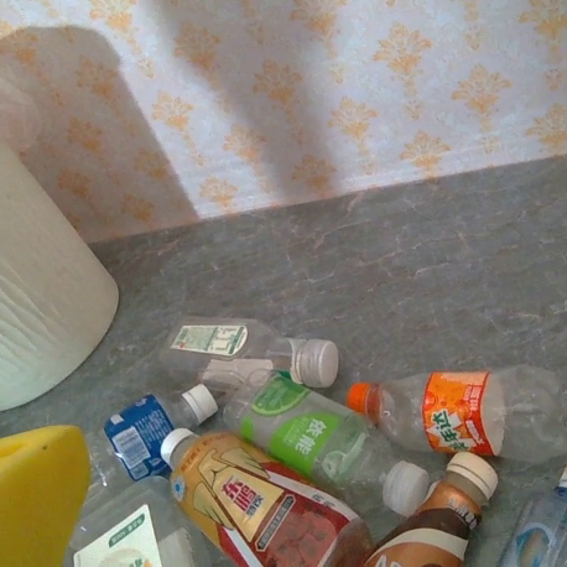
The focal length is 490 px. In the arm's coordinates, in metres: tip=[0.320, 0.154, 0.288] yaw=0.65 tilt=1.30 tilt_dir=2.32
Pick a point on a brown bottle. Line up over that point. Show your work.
Brown bottle: at (430, 539)
Where the gripper would land: below the image
Offset right in the image ≈ -0.017 m
Offset up in the image ≈ 0.053 m
Image right, in the arm's axes = (cos(yaw), sin(yaw)) = (cos(0.65), sin(0.65)) = (0.796, 0.605)
Image up, in the arm's axes = (-sin(yaw), cos(yaw)) = (-0.605, 0.796)
Move = offset right × image right + offset up × image up = -0.017 × (0.796, 0.605) + 0.053 × (-0.605, 0.796) = (-0.046, 0.032) m
Goal = tip + move = (0.320, 0.154) + (-0.046, 0.032) = (0.274, 0.186) m
Distance to move = √((-0.046)² + 0.032²) = 0.056 m
Lined up already (within 0.02 m)? 0.056 ≥ 0.02, so no
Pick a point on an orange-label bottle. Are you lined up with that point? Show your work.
Orange-label bottle: at (251, 505)
Where the gripper would land: below the image
Offset right in the image ≈ -0.125 m
Offset up in the image ≈ 0.079 m
Image right, in the arm's axes = (cos(yaw), sin(yaw)) = (cos(0.65), sin(0.65)) = (0.796, 0.605)
Image up, in the arm's axes = (-sin(yaw), cos(yaw)) = (-0.605, 0.796)
Move = offset right × image right + offset up × image up = -0.125 × (0.796, 0.605) + 0.079 × (-0.605, 0.796) = (-0.147, -0.013) m
Goal = tip + move = (0.320, 0.154) + (-0.147, -0.013) = (0.173, 0.141) m
Distance to move = √((-0.147)² + (-0.013)²) = 0.148 m
Lined up (within 0.02 m)? 0.148 ≥ 0.02, so no
